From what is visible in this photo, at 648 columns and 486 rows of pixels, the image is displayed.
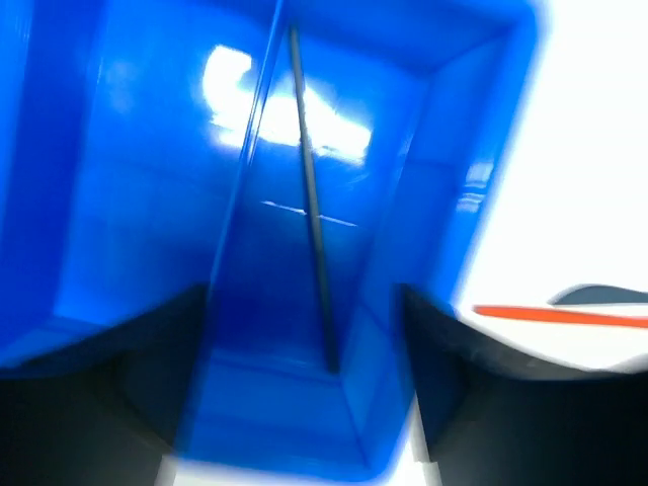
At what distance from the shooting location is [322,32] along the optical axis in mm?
194

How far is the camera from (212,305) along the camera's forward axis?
0.224 meters

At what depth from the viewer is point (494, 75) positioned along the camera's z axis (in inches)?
5.47

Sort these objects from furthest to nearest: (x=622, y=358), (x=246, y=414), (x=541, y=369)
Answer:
(x=622, y=358) → (x=246, y=414) → (x=541, y=369)

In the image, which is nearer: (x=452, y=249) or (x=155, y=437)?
(x=155, y=437)

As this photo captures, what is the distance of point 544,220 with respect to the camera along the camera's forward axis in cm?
24.0

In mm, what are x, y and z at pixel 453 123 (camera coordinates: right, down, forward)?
(57, -51, 164)

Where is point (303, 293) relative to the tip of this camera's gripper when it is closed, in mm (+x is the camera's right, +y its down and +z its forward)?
(-2, 10, 80)

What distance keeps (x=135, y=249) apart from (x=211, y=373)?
78 millimetres

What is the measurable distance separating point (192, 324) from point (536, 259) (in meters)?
0.209

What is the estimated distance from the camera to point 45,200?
18.2 centimetres

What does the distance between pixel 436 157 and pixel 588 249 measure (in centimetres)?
14.7

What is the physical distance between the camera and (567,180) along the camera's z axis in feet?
0.776

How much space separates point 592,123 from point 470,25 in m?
0.135

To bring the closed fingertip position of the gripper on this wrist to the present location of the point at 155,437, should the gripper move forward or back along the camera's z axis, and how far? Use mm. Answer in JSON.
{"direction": "back", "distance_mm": 40}

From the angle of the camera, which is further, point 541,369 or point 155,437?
point 155,437

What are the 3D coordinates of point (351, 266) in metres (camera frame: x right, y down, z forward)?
(0.020, 0.011, 0.228)

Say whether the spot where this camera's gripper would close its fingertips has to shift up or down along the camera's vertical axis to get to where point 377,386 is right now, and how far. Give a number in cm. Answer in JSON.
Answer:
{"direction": "down", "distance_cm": 4.4}

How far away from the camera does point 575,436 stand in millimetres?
55

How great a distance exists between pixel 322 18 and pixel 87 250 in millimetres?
167

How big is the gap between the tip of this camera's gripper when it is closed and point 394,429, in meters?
0.070

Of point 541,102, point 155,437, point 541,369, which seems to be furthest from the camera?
point 541,102

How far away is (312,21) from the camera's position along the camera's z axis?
0.613ft

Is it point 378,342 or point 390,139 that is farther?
point 390,139

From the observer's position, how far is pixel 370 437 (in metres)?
0.166

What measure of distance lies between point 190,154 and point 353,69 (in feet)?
0.313

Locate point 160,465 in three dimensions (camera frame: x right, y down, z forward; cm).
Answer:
(-4.5, 6.3, 11.3)
